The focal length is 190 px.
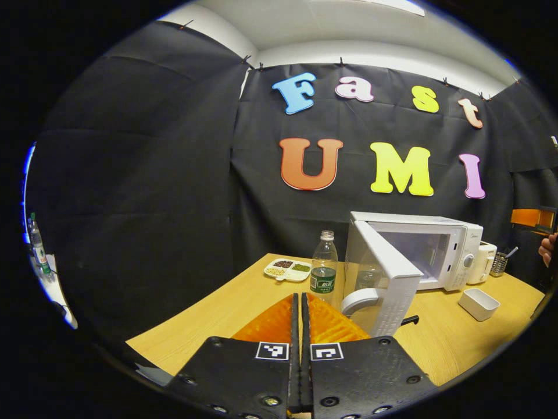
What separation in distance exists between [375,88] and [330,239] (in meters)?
0.986

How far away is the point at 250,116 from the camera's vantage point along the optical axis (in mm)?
841

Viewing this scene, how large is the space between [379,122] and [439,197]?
20.26 inches

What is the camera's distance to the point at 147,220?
0.551 metres

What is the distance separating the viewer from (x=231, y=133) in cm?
80.3

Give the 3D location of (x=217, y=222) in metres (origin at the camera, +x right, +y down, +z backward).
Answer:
(-0.273, 0.064, -0.793)

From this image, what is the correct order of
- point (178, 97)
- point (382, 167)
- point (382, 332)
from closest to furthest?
point (382, 332)
point (178, 97)
point (382, 167)

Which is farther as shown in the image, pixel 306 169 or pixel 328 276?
pixel 306 169

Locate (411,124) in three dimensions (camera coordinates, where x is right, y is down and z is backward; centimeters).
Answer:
(65.0, -50.2, -67.4)

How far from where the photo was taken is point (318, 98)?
2.601 ft

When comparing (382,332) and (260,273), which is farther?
(260,273)

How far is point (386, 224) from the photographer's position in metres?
0.383

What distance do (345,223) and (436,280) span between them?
0.472 meters

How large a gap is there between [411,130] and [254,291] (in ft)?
3.409

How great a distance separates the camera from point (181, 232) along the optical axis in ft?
2.165

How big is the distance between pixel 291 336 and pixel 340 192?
76.0cm

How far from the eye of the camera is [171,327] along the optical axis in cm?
25.3

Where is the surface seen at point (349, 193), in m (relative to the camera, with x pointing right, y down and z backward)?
(0.306, -0.081, -0.764)

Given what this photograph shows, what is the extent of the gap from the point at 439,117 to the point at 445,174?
0.403 meters

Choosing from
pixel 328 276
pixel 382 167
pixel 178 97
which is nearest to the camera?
pixel 328 276

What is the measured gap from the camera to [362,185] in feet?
2.463

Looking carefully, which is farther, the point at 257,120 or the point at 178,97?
the point at 257,120

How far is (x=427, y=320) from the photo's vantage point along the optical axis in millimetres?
241
